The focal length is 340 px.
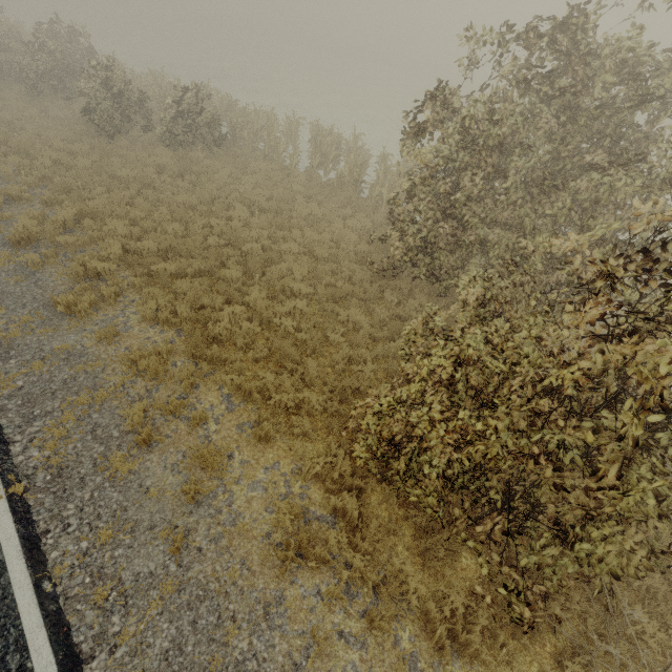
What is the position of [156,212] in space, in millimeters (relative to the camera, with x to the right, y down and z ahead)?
(-5998, -4134, 11258)

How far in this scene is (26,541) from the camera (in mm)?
4551

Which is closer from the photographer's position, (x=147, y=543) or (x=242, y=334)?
(x=147, y=543)

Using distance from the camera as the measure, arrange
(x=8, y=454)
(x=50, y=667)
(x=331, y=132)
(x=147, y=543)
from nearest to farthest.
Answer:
(x=50, y=667) < (x=147, y=543) < (x=8, y=454) < (x=331, y=132)

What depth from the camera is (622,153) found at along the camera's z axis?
247 inches

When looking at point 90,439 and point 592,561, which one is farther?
point 90,439

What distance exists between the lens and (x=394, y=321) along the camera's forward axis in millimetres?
9039

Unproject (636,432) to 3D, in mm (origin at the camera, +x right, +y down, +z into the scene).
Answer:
(2077, 663, 2320)

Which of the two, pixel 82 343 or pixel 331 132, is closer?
pixel 82 343

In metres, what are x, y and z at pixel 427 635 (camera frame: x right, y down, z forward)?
(1.25, 4.08, 4.57)

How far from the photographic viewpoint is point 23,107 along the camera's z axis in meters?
16.2

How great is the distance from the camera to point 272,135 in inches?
667

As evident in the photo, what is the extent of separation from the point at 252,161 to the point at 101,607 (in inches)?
662

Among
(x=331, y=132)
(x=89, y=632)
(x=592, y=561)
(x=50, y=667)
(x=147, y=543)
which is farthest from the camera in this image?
(x=331, y=132)

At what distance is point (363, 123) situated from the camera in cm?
2772

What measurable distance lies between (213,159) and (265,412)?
14.2 m

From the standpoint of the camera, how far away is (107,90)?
1516 cm

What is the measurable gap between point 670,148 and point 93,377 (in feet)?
35.7

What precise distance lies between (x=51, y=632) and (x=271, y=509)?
2808mm

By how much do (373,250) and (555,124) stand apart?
6052mm
